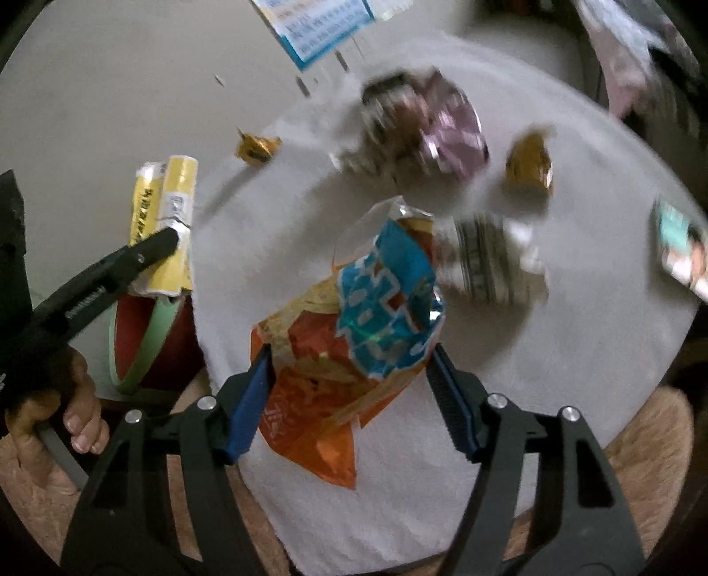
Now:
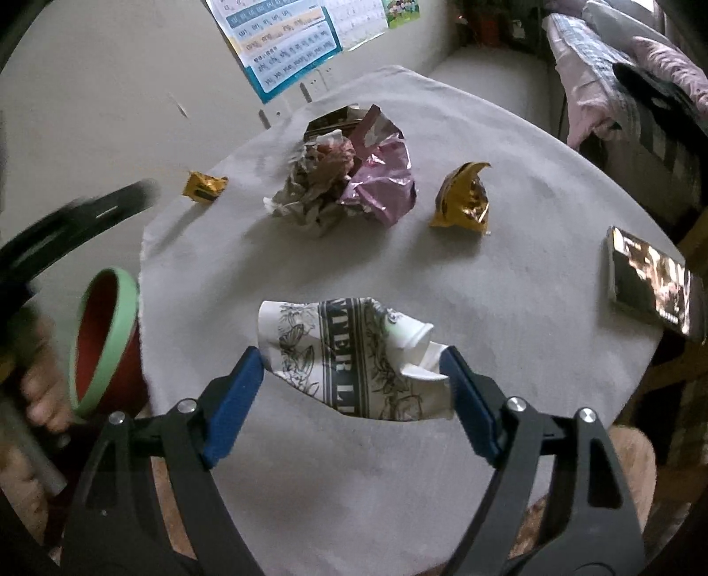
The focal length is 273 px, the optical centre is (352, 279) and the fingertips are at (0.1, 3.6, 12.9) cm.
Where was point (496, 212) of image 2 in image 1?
[559, 175]
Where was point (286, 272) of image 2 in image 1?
[360, 227]
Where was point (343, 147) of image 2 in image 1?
[420, 107]
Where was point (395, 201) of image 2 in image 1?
[471, 159]
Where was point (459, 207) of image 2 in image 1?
[530, 169]
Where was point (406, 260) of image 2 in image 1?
[482, 216]
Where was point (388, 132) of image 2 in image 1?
[454, 95]
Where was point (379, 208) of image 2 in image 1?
[457, 165]
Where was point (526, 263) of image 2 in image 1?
[587, 225]
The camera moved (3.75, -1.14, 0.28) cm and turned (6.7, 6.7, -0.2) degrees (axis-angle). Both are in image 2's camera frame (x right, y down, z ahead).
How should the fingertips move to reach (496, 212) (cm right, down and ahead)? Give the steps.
Same point in image 1: (559, 175)
Lens distortion: too large to triangulate
Depth by eye ≈ 20.0 cm
Right of the camera ≈ 12.1 cm
Down from the camera ≈ -5.6 cm
Offset = (right, down, depth) - fingertips = (12.1, -5.6, 20.0) - (0.1, 3.6, 12.9) = (12.0, -9.2, 7.1) cm
Between the fingers? no
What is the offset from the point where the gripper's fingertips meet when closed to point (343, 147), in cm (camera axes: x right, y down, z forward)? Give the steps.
Same point in image 1: (420, 107)
Lens distortion: too large to triangulate
Depth by eye ≈ 19.5 cm
Right of the camera ≈ -0.7 cm
Down from the camera ≈ -10.2 cm
Offset = (right, down, depth) - fingertips = (-0.7, -10.2, 19.5) - (0.1, 3.6, 12.9) = (-0.8, -13.8, 6.6) cm
Between the fingers? no
